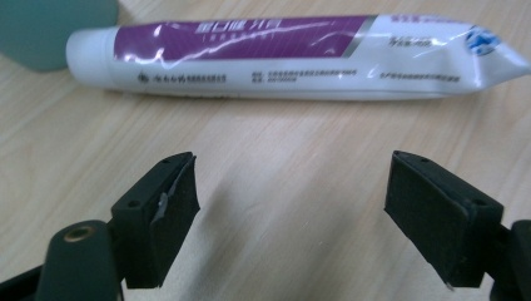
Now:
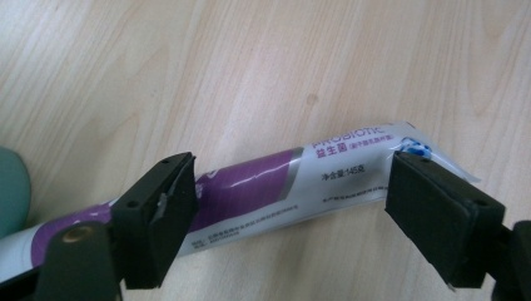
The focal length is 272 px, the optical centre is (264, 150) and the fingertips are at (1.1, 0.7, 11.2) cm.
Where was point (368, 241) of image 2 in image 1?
[409, 141]
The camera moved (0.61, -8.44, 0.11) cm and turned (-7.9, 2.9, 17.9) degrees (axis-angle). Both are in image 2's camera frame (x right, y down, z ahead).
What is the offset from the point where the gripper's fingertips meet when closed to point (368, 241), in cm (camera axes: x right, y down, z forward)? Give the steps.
Match in image 1: (409, 141)
Lens distortion: small
Corrected for the turn = (409, 141) rotated by (7.9, -2.9, -17.9) degrees = (380, 62)
Disparity in y = 62 - 241 = -179 px
Pixels from centre = 62 - 150 = -88 px
Depth = (focal length * move down - pixels from centre * move ahead) / disparity = (272 * (-8.44) - (-88) * 0.11) / (-179) = (-2295.68 - (-9.68)) / (-179) = -2286 / (-179) = 12.8 cm
Right of the camera = (x - centre x) * depth / focal length = (368 - 264) * 12.8 / 272 = 4.9 cm
Down from the camera = (y - centre y) * depth / focal length = (241 - 150) * 12.8 / 272 = 4.3 cm
Offset = (right, down, depth) - fingertips = (4.9, 4.3, 12.8) - (1.1, 0.7, 11.2) = (3.8, 3.6, 1.6) cm
Between the fingers? no
